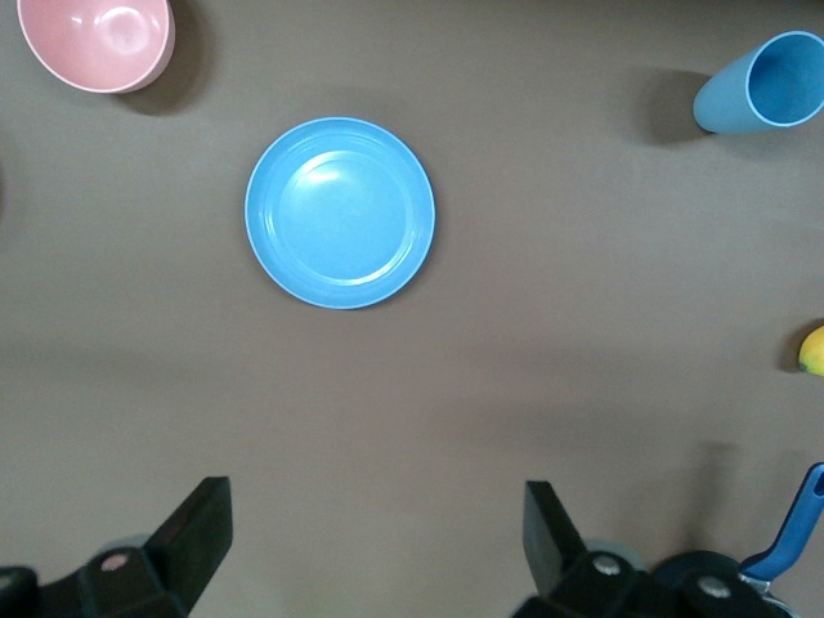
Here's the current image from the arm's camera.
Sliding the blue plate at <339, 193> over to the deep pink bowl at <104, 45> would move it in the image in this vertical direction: up.
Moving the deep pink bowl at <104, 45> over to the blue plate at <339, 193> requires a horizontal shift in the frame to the right.
